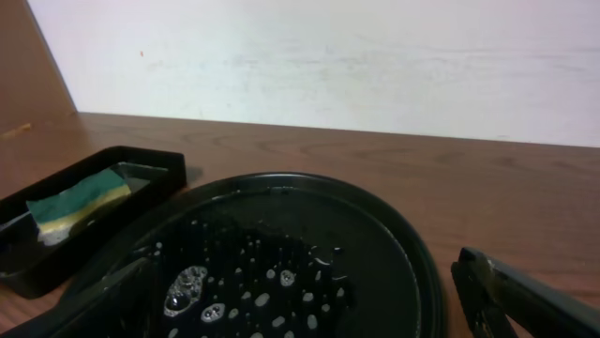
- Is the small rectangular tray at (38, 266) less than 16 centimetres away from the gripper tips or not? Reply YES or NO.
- NO.
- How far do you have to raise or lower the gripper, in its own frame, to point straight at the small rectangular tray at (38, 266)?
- Down by 14.8 centimetres.
